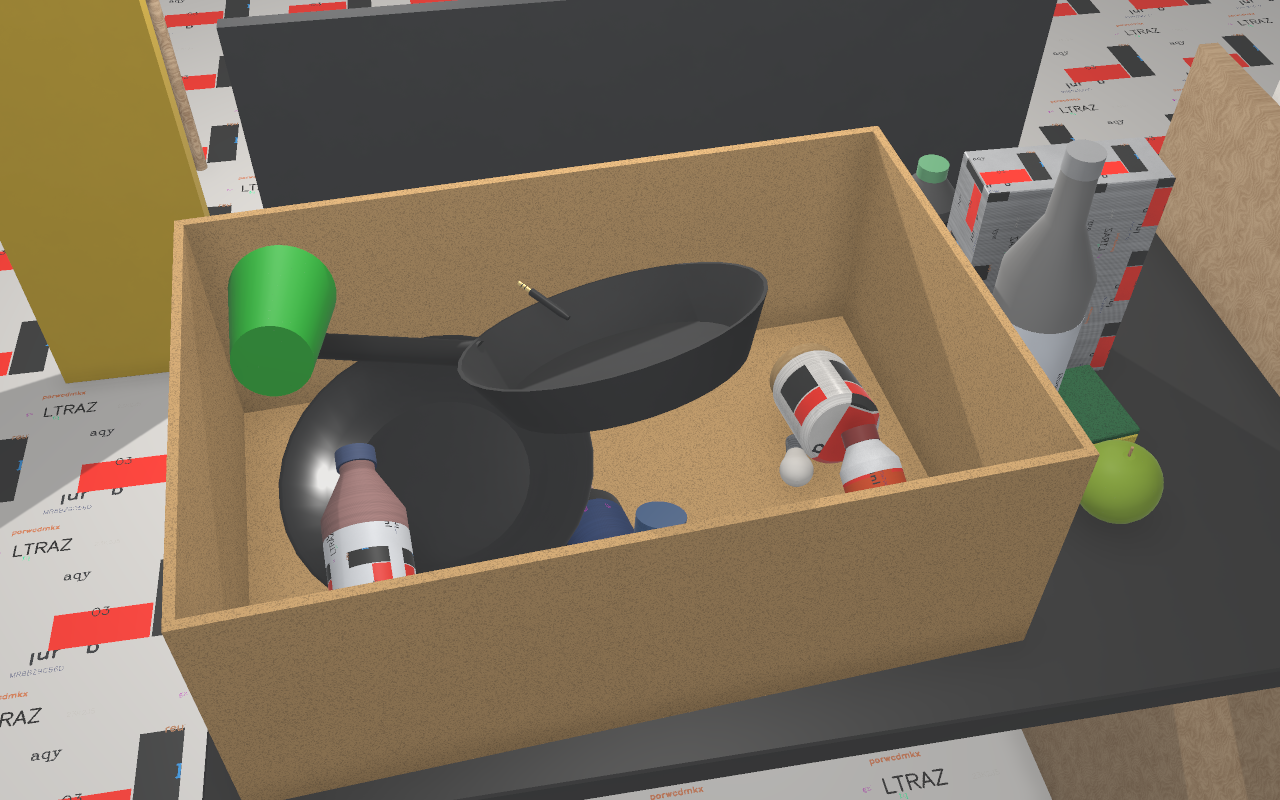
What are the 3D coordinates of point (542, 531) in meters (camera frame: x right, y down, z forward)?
(-0.075, 0.101, 0.944)

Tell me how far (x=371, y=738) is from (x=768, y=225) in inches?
22.46

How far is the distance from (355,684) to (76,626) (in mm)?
1395

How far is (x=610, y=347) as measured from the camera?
0.998 metres

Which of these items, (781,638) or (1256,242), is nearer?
(781,638)

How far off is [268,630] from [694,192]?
0.543 metres

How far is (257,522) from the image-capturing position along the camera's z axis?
1.049 metres

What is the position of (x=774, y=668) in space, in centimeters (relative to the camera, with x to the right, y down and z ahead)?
(10.0, 19.9, 91.4)

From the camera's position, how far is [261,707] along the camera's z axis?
792 millimetres

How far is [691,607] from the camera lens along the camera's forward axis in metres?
0.830

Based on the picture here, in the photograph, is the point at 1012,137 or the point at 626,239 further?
the point at 1012,137

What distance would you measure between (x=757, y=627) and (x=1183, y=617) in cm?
37.6

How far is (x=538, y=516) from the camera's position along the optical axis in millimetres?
955

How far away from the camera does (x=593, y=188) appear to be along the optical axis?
41.52 inches

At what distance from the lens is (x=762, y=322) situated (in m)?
1.218

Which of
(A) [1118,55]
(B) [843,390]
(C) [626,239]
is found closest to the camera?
(B) [843,390]

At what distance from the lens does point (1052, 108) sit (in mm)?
3063

